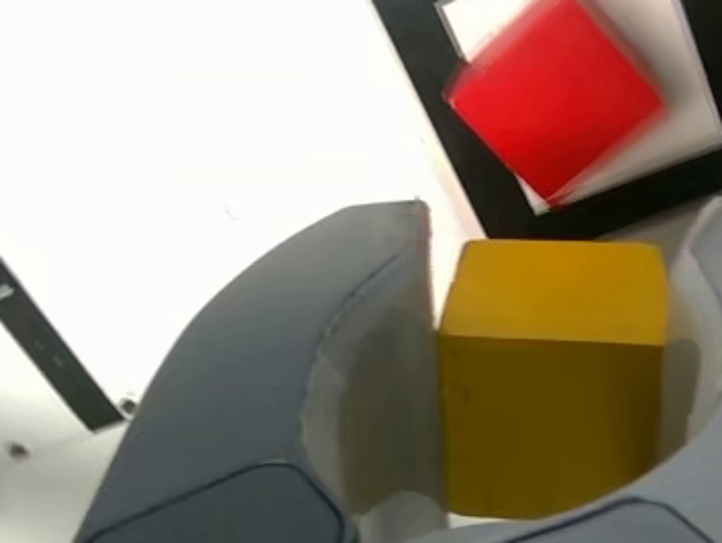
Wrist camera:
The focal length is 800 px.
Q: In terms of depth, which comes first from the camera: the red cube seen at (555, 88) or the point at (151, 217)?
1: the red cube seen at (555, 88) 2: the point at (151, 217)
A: 1
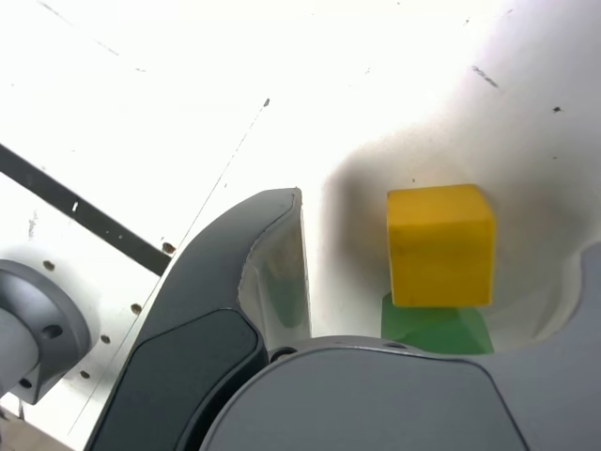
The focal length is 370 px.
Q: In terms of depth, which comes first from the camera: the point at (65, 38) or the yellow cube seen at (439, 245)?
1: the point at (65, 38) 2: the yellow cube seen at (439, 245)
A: 2
